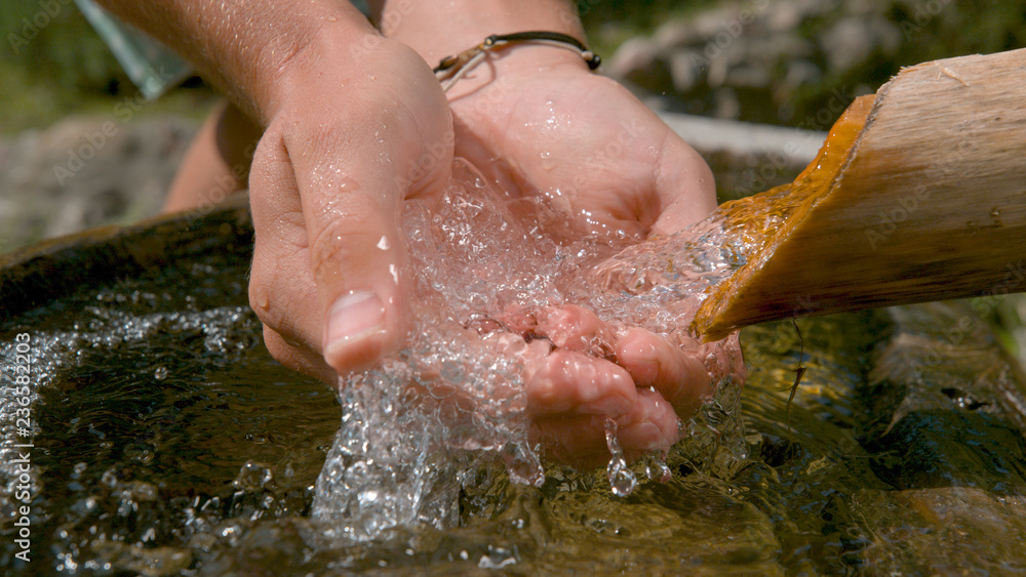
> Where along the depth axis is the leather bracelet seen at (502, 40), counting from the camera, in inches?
15.1
